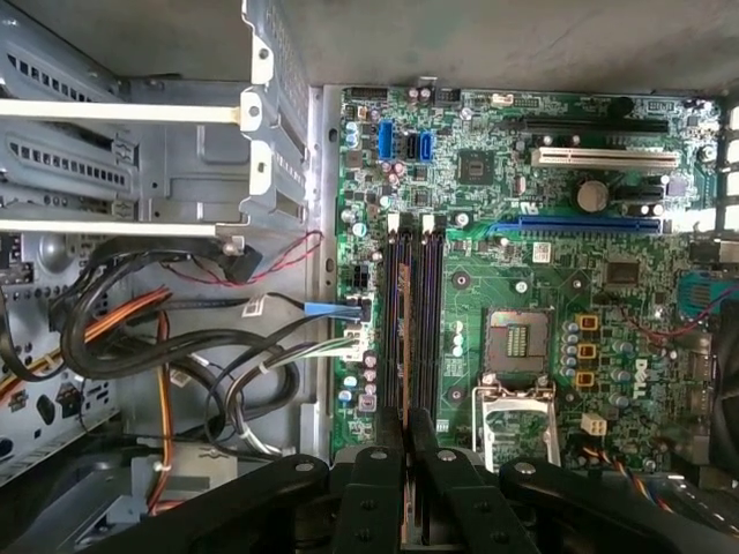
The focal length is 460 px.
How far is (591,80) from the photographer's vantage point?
0.27 metres

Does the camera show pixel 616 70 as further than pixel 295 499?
Yes

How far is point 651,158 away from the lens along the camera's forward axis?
27.5 cm

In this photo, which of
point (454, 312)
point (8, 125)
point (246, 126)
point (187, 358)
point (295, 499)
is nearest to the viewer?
point (295, 499)

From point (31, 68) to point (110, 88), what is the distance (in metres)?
0.07

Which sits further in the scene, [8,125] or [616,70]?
[616,70]

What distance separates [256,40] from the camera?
0.475 feet

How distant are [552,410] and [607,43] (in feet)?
0.69

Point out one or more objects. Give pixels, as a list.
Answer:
- ram [404,335]

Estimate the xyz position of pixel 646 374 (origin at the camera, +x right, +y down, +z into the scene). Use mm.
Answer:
(182, 61, 298)

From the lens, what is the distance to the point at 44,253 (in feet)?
0.78

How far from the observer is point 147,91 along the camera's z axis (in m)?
0.29

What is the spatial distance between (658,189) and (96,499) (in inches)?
14.87

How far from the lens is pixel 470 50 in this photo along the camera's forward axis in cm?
23.2

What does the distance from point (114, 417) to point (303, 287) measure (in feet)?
0.50

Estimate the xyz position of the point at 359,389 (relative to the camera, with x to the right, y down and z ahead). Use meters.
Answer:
(-0.007, 0.069, 0.294)

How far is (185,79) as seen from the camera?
0.944ft

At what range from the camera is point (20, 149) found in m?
0.20
